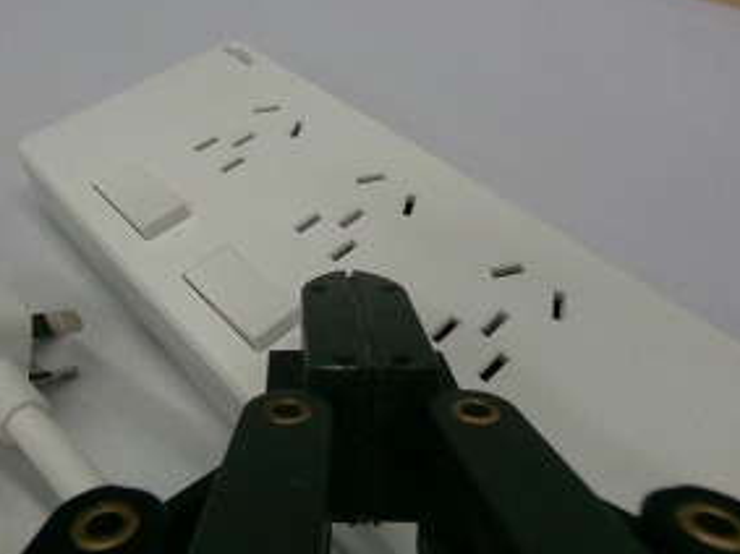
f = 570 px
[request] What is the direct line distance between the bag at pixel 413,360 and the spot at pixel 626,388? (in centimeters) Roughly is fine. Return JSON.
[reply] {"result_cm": null}
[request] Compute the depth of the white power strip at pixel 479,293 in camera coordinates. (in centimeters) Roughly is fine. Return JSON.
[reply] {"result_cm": 13}
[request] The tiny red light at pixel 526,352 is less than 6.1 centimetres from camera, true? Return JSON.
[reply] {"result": null}
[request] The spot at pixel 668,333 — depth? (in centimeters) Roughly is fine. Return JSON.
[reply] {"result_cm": 13}
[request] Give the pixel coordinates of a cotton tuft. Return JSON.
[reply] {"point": null}
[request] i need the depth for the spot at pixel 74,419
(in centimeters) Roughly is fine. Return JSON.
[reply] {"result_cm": 13}
